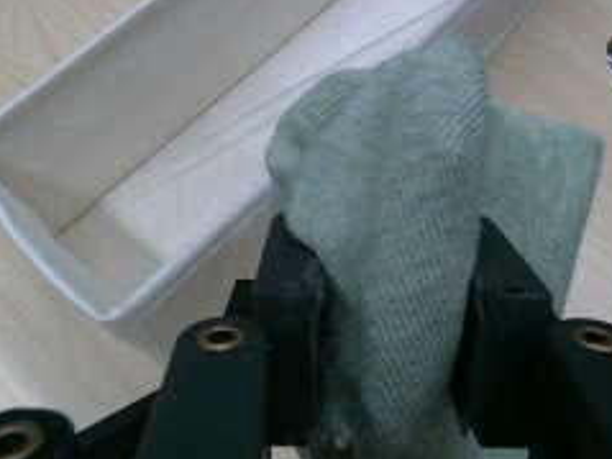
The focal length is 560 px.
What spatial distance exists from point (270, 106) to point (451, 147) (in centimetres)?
26.4

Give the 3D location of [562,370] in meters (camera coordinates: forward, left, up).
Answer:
(0.066, -0.031, -0.017)

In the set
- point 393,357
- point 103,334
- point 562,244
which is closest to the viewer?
point 393,357

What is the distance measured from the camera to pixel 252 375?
0.214 ft

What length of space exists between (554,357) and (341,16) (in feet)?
1.083

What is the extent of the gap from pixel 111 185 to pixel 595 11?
1.135 feet

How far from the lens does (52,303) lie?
0.968 ft

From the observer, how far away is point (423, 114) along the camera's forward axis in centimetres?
8.2

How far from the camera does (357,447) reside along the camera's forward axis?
0.087 m

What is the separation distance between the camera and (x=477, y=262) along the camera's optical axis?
0.278 ft

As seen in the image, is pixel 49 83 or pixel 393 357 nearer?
pixel 393 357

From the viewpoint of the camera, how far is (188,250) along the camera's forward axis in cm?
19.5

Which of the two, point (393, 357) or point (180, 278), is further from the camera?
point (180, 278)

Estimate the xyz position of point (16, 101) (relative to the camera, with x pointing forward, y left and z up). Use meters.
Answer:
(0.218, 0.112, 0.050)

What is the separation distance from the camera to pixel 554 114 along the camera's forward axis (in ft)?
1.139

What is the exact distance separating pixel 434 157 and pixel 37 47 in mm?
359

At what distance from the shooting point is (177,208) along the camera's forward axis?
30.5 cm
